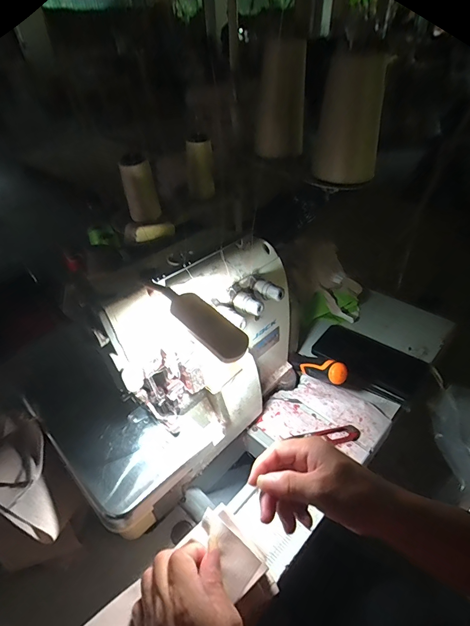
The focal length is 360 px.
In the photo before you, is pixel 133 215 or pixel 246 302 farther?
pixel 133 215

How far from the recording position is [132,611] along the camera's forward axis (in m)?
0.289

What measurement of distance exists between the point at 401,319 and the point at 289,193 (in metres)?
0.311

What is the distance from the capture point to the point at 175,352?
1.194 ft

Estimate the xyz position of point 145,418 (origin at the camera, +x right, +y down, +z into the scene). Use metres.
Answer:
(-0.094, 0.111, 0.378)

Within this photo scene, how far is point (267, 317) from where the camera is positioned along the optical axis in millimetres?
464

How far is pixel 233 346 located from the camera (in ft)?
0.976

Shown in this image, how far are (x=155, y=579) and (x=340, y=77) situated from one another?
2.012ft

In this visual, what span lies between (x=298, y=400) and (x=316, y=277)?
22.2 centimetres

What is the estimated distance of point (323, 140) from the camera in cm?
57.9

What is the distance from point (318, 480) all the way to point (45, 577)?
0.285 metres

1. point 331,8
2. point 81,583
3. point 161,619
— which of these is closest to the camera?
point 161,619

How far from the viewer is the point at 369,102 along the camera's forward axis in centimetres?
48.7

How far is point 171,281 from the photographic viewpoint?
0.362m

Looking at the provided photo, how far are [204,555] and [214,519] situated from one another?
29 millimetres

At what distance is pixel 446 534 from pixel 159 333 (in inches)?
11.34

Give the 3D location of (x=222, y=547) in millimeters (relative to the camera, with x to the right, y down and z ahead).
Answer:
(-11, 197, 301)

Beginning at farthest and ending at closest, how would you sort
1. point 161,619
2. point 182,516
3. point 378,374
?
point 378,374, point 182,516, point 161,619

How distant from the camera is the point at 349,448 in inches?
18.13

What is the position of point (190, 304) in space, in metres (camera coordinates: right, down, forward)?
(-0.038, -0.008, 0.312)

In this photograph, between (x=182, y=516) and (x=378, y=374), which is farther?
(x=378, y=374)

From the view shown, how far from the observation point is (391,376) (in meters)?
0.597

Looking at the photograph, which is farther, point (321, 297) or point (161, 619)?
point (321, 297)
